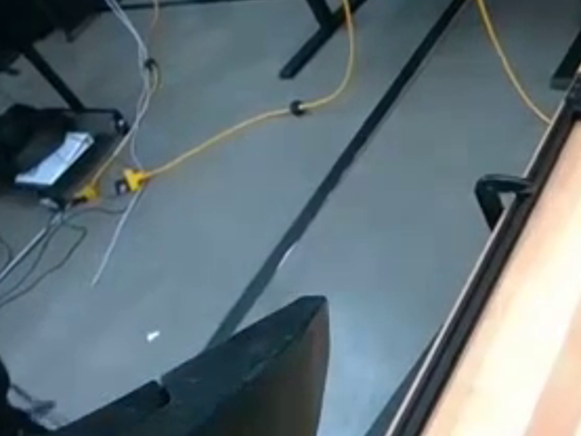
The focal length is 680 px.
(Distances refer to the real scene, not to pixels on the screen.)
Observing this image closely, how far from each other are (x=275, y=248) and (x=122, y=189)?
42.07 inches

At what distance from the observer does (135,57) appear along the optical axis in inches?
170.93

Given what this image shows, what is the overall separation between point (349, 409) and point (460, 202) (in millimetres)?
776

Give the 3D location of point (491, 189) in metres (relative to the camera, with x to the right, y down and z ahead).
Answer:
(0.256, -0.036, 0.834)

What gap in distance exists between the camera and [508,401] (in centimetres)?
65.0

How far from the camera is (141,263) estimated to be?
2793mm

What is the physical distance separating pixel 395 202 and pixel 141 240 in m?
1.099

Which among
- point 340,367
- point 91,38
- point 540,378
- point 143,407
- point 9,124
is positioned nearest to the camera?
point 143,407

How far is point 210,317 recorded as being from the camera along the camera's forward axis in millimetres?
2373

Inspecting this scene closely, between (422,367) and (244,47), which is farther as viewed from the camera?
(244,47)

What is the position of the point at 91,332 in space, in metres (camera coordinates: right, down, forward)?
(-0.684, 0.405, 2.625)

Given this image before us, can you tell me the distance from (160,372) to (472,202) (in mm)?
1142

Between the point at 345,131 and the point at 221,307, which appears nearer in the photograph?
the point at 221,307

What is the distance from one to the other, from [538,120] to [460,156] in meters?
0.305

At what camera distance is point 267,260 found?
8.041 ft

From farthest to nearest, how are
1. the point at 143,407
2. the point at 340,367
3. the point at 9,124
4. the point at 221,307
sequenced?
the point at 9,124, the point at 221,307, the point at 340,367, the point at 143,407

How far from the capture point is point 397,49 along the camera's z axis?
307.8 centimetres

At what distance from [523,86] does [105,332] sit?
1759 millimetres

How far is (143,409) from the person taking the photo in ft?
0.242

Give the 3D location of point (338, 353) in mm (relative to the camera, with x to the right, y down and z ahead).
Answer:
(147, 394, 2002)

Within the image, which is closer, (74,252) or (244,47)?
(74,252)

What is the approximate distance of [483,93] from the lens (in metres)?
2.552

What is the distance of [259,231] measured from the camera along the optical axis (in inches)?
101.96
